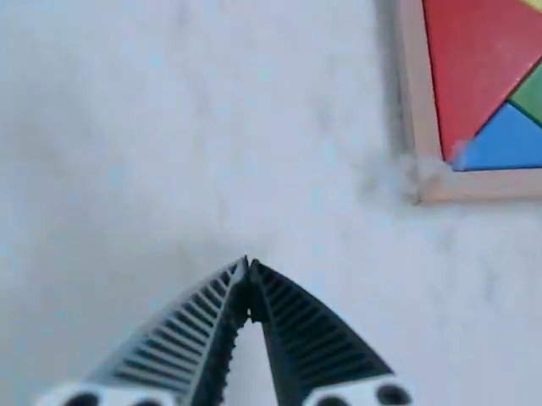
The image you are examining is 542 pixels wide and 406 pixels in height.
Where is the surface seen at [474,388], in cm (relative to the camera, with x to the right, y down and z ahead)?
(6.8, 6.2, 12.9)

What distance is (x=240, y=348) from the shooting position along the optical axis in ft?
0.447

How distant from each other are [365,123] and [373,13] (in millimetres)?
46

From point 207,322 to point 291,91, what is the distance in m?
0.095

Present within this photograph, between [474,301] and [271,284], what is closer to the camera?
[271,284]

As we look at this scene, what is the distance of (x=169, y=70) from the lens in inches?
6.15

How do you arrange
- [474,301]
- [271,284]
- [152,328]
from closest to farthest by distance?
1. [152,328]
2. [271,284]
3. [474,301]

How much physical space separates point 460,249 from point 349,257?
0.039 m

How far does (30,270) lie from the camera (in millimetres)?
146

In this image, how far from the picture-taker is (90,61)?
15.9 cm

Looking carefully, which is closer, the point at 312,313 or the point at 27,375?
the point at 312,313

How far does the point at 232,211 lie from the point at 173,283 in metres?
0.035

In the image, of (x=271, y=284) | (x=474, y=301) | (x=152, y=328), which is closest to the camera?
(x=152, y=328)

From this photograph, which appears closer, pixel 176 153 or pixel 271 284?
pixel 271 284

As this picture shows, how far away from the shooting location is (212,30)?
0.518 ft

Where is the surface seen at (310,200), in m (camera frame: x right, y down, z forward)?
(0.015, -0.002, 0.143)

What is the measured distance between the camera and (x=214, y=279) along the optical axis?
11.1 cm

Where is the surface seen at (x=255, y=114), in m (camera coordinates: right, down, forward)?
(-0.006, -0.035, 0.151)

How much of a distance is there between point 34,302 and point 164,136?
79 millimetres

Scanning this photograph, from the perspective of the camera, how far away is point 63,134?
0.507ft

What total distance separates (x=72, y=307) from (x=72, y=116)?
0.075 m

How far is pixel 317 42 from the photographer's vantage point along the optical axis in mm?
154

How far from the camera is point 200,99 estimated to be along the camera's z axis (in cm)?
15.3
